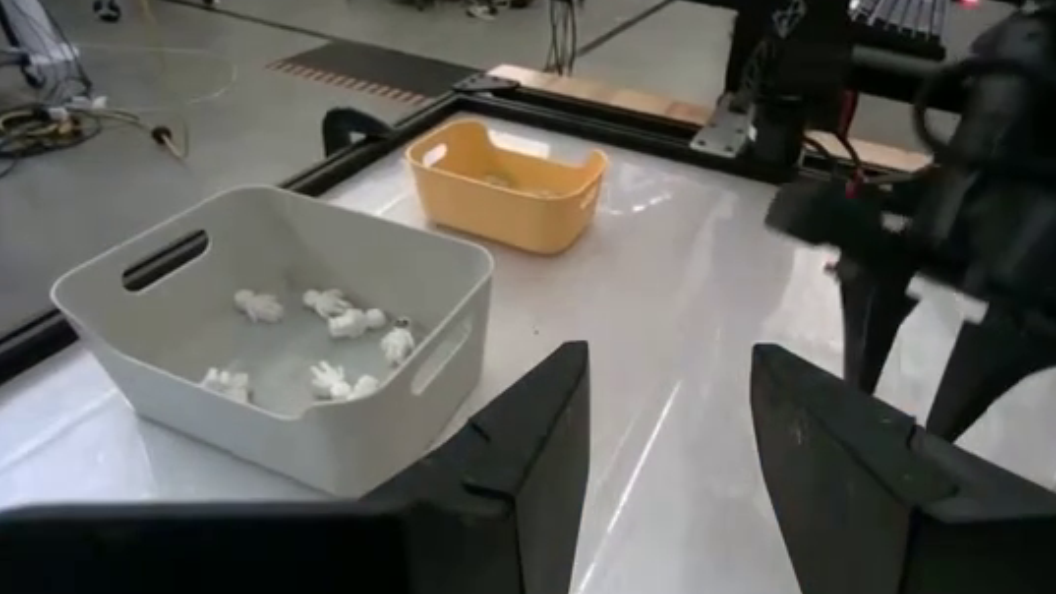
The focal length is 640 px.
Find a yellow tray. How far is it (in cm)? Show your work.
Location: (506, 195)
Edges: (412, 164), (594, 208)
Apparent span = sqrt((594 - 412)^2 + (208 - 164)^2) = 187 px
Actual span ≈ 14.8 cm
Distance = focal length * actual span / apparent span = 640 * 14.8 / 187 = 50.7 cm
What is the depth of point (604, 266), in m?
0.51
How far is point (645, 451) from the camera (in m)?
0.37
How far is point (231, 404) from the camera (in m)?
0.30
